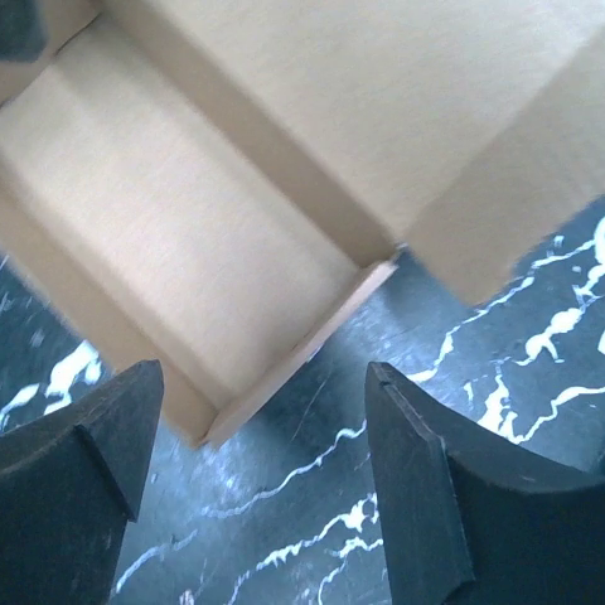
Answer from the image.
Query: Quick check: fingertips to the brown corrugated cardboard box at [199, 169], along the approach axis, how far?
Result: 0.125 metres ahead.
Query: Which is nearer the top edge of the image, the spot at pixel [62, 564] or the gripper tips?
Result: The gripper tips are closer to the top edge than the spot at pixel [62, 564].
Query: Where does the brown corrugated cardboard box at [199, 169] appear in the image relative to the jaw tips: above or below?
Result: In the image, the brown corrugated cardboard box at [199, 169] is above the jaw tips.
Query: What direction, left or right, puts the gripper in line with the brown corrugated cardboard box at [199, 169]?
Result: Easy: left.
